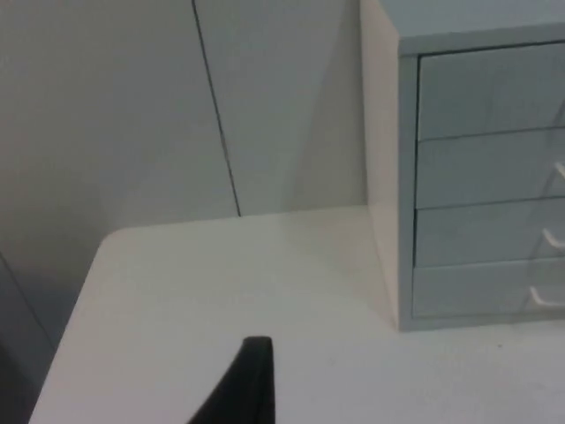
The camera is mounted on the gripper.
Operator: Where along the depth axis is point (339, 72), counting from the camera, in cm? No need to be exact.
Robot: About 72 cm from the camera.
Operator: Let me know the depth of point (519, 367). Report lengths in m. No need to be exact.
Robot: I'd say 0.56 m.
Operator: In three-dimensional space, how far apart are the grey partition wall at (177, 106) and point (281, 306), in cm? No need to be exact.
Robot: Straight line: 30 cm.
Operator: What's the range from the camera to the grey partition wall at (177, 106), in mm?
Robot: Its depth is about 735 mm.
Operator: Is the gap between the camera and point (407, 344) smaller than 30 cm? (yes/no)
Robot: No
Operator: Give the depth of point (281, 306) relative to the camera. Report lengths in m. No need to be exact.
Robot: Its depth is about 0.67 m.
